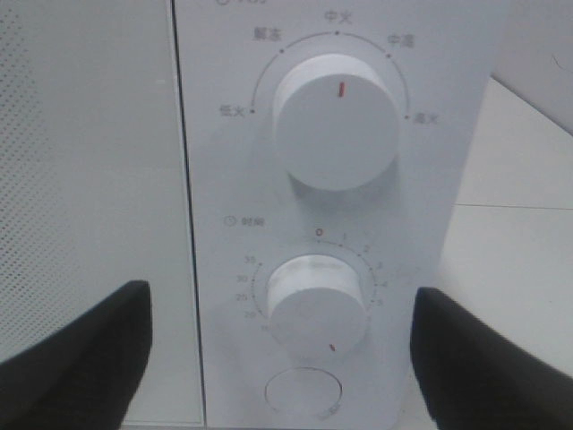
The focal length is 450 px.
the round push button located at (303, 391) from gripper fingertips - 10.4 cm
